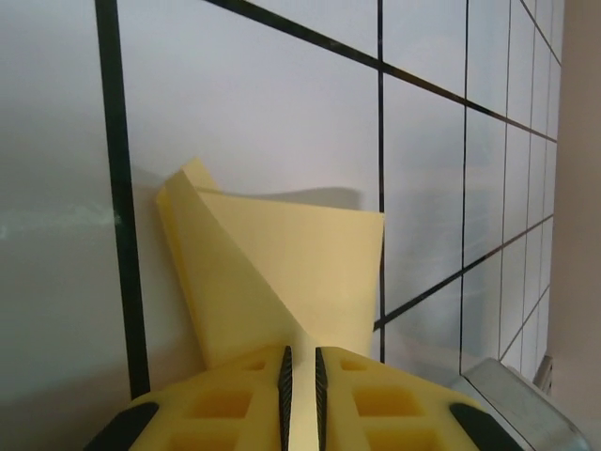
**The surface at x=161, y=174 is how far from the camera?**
0.076 m

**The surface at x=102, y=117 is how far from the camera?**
0.067 m

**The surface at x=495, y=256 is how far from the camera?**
0.283 m

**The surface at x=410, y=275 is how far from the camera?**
0.169 m

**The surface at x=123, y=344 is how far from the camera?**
0.072 m

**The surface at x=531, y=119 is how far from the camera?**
0.361 m

